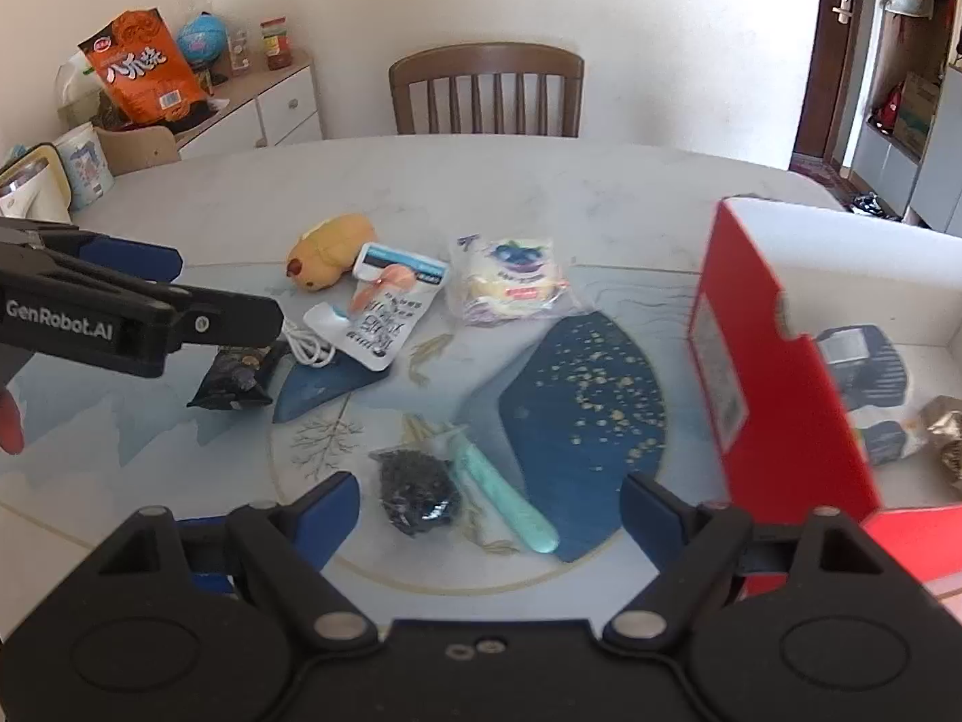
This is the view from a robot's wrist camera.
Is the dark scouring ball located at [416, 493] narrow enough to fit between gripper fingers opened all the way to 2 cm? Return JSON.
Answer: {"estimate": false}
Which is it in the photo: is the dark scouring ball located at [416, 493] up or down from the white printed pouch located at [378, 312]? Return JSON.
Answer: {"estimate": "down"}
Depth from the camera, the white printed pouch located at [378, 312] as reference: is the dark scouring ball located at [416, 493] closer or farther? Return JSON.
Answer: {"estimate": "closer"}
